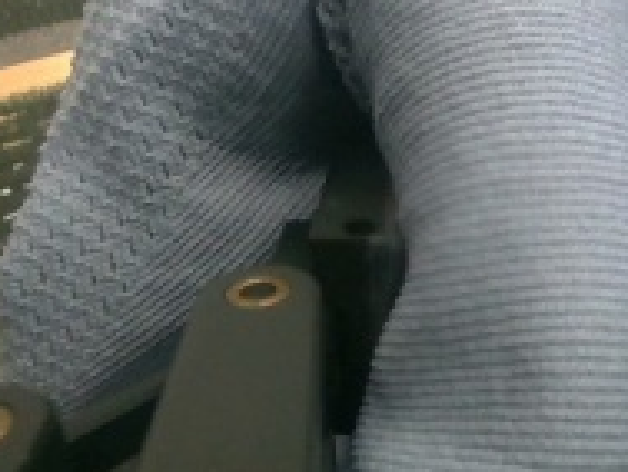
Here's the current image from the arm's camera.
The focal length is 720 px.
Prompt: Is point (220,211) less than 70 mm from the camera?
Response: no

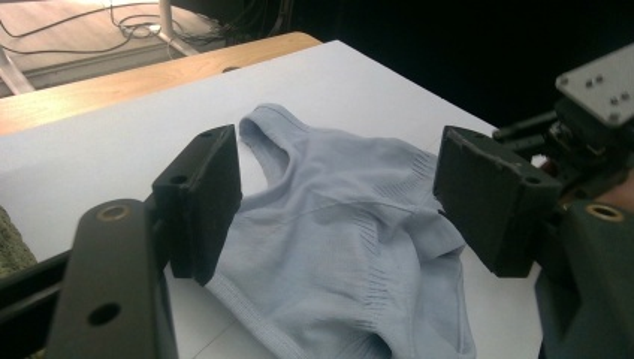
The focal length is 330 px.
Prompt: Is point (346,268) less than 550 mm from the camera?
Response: yes

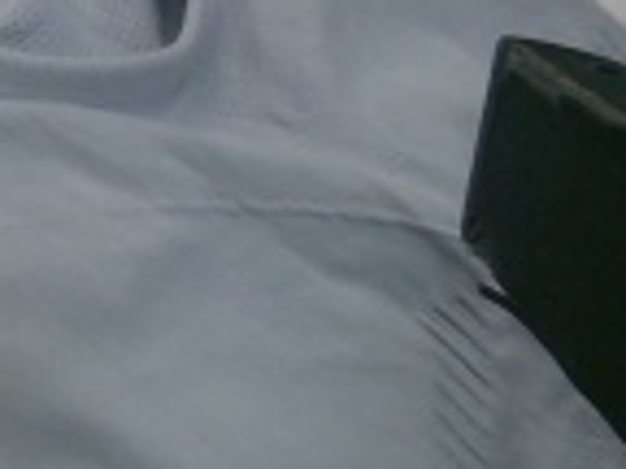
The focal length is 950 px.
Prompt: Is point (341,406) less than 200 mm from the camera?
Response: no

